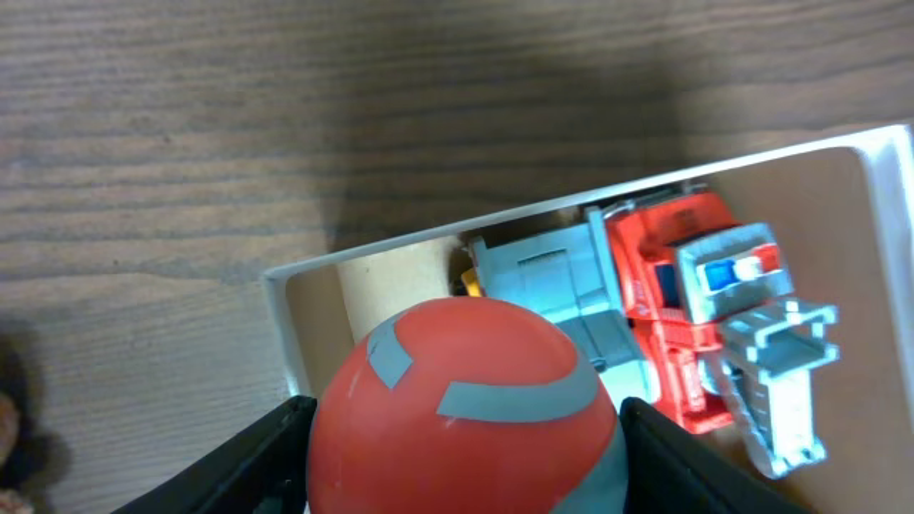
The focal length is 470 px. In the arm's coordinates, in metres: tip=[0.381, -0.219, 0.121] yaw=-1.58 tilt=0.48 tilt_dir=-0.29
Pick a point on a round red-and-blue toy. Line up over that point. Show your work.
Round red-and-blue toy: pixel (467, 426)
Where the gripper would land: (458, 421)
Gap right in the image ≈ -0.001 m
Gap up in the image ≈ 0.007 m
Image right, in the arm's axes = (cos(yaw), sin(yaw)) = (cos(-1.58), sin(-1.58)) = (-0.009, -1.000)
Image up, in the arm's axes = (-sin(yaw), cos(yaw)) = (1.000, -0.009)
Move = gap right · image right + gap up · image up = -0.001 · (-0.009, -1.000) + 0.007 · (1.000, -0.009) = (0.007, 0.001) m
Target = tip + move = (0.381, -0.219) + (0.007, 0.001) = (0.388, -0.218) m
Length of the move = √(0.007² + 0.001²) = 0.007 m
Already lined up (within 0.02 m)? 0.007 < 0.02, so yes
